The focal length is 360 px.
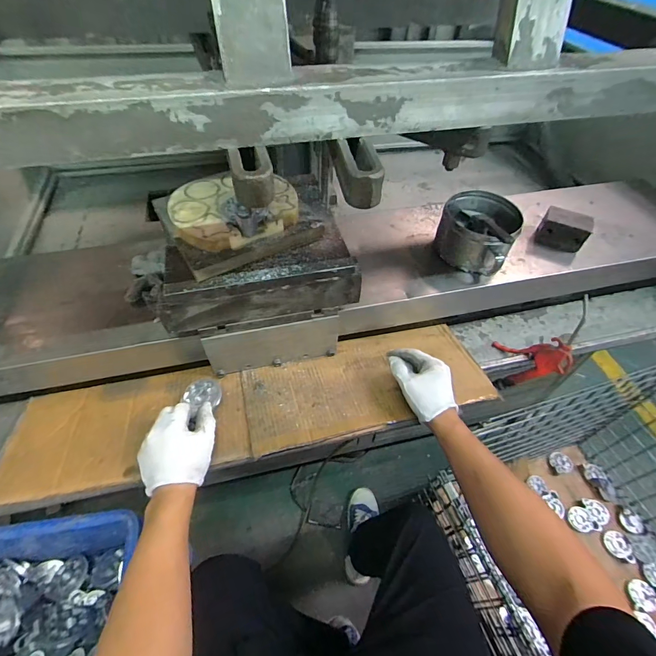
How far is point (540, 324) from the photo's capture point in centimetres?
78.3

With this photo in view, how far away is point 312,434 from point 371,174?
0.38 meters

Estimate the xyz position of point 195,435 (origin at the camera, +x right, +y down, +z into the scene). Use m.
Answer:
(-0.177, 0.144, 0.485)

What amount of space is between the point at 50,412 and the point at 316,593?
0.93 metres

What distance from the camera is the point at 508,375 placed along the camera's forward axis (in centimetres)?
72.8

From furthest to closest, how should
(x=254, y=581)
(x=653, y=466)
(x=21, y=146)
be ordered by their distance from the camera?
(x=653, y=466) > (x=254, y=581) > (x=21, y=146)

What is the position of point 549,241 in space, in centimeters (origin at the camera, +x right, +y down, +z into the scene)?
(45.3, -17.7, 74.2)

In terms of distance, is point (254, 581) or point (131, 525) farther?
point (254, 581)

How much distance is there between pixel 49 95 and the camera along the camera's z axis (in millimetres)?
244

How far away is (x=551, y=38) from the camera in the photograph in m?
0.31

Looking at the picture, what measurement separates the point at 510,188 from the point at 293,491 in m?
1.20

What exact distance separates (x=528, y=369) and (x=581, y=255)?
252mm

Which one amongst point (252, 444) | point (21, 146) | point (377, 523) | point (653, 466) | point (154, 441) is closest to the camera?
point (21, 146)

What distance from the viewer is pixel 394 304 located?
0.61 m

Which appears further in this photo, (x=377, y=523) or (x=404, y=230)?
(x=377, y=523)

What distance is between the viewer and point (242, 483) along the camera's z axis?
118.7 cm

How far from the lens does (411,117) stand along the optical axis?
307 mm

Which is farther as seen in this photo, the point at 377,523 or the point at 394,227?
the point at 377,523

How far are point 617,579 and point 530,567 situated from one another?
969 millimetres

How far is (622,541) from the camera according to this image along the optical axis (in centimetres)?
105.6

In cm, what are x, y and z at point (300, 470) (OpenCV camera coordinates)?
(-9.5, 48.7, 123.8)

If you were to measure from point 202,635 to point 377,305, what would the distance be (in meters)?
0.57

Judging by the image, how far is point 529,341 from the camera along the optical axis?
75.1cm
